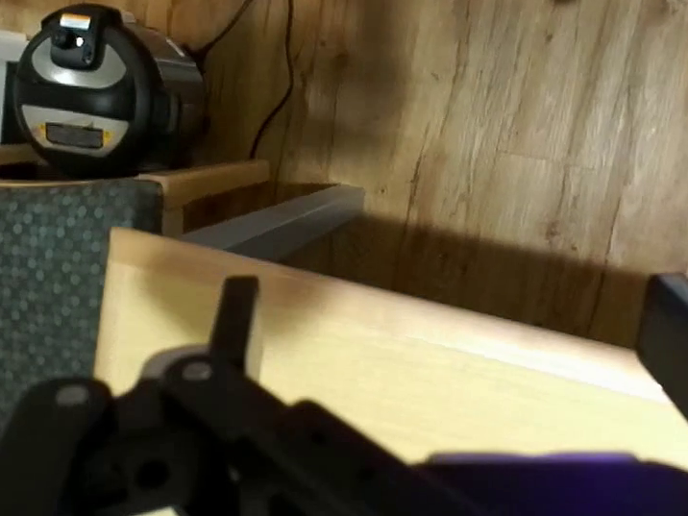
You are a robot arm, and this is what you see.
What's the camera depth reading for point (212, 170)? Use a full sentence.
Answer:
The picture puts point (212, 170) at a depth of 1.11 metres.
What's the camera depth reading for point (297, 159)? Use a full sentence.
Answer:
The picture puts point (297, 159) at a depth of 1.35 metres.
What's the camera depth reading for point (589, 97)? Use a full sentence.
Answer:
The picture puts point (589, 97) at a depth of 1.22 metres.
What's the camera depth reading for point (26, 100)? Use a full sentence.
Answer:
The picture puts point (26, 100) at a depth of 1.16 metres.
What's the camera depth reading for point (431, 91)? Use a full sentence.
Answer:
The picture puts point (431, 91) at a depth of 1.28 metres.
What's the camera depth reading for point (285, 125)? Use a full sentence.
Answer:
The picture puts point (285, 125) at a depth of 1.35 metres.
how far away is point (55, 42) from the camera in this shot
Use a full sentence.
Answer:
In this image, the depth of point (55, 42) is roughly 1.12 metres.
